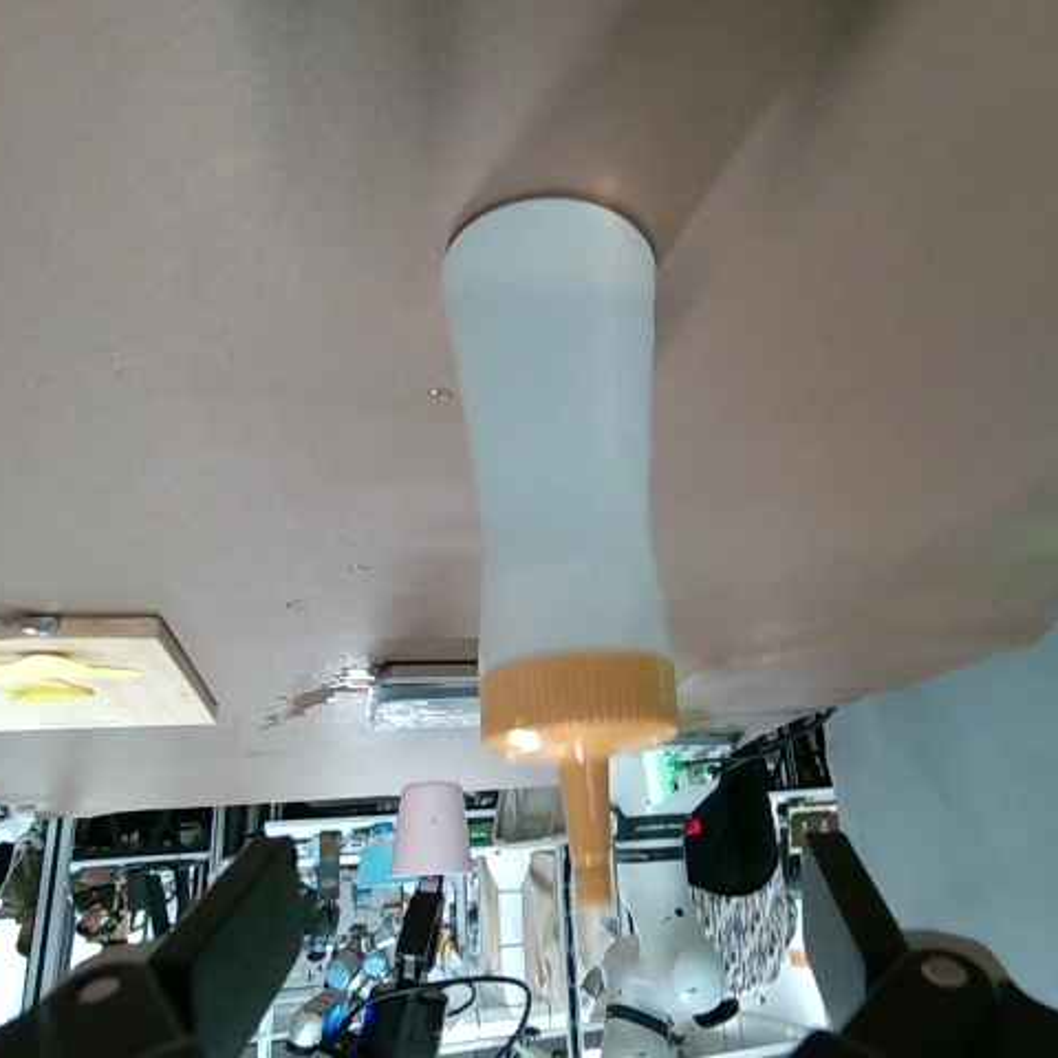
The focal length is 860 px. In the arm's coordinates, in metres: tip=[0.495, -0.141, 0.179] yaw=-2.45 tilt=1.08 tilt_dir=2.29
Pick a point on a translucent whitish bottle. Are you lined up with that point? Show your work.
Translucent whitish bottle: at (547, 276)
Going straight down, the gripper lands at: (524, 123)
Gap right in the picture: about 0.003 m
Gap up in the picture: about -0.032 m
Picture right, in the arm's axes = (cos(yaw), sin(yaw)) = (cos(-2.45), sin(-2.45)) = (-0.770, -0.638)
Picture up, in the arm's axes = (-sin(yaw), cos(yaw)) = (0.638, -0.770)
Move = gap right * picture right + gap up * picture up = 0.003 * (-0.770, -0.638) + (-0.032) * (0.638, -0.770) = (-0.023, 0.023) m
New position = tip + move = (0.495, -0.141) + (-0.023, 0.023) = (0.472, -0.118) m
Length of the move = sqrt((-0.023)^2 + 0.023^2) = 0.033 m
Lined up (within 0.02 m)? 0.033 >= 0.02, so no
